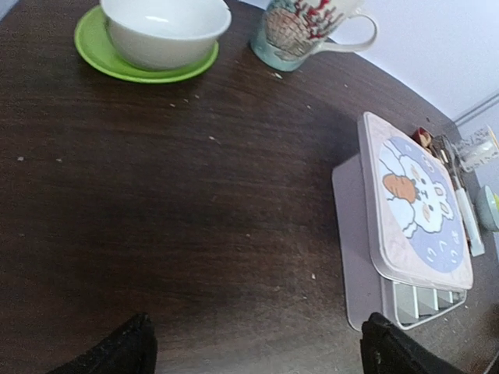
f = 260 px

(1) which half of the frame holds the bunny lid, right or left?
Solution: right
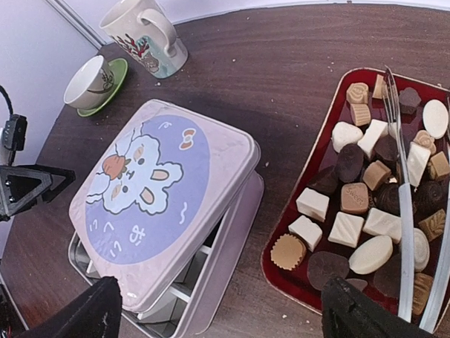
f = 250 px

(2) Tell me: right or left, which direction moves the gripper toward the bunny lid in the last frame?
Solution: left
